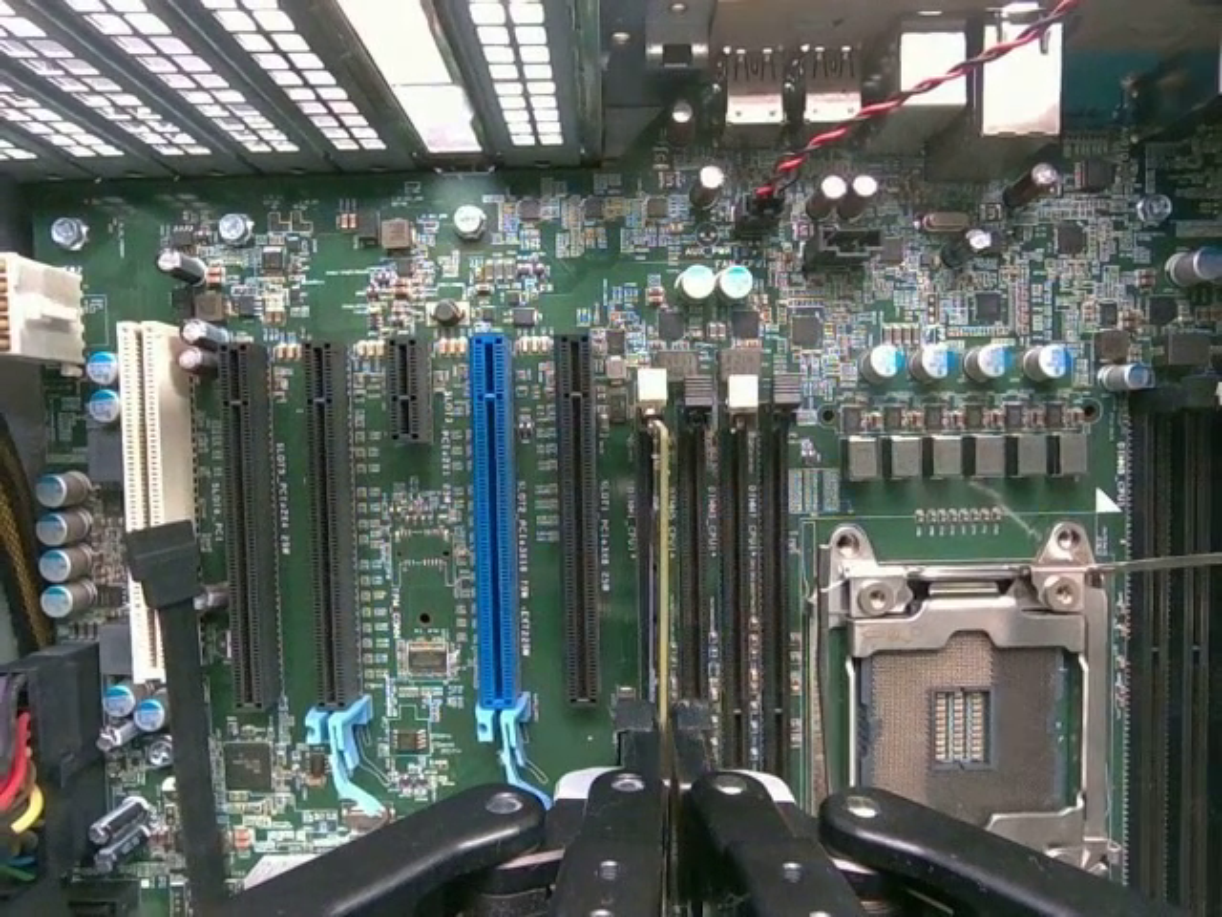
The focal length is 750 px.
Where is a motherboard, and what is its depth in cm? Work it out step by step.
Location: (527, 449)
Opposite edges: (61, 541), (1129, 501)
Apparent size = √((1129 − 61)² + (541 − 501)²) = 1069 px
Real size ≈ 26.9 cm
Depth = focal length × real size ÷ apparent size = 750 × 26.9 ÷ 1069 = 18.9 cm
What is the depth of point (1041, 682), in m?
0.189
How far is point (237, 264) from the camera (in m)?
0.188
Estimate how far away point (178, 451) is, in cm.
18.3
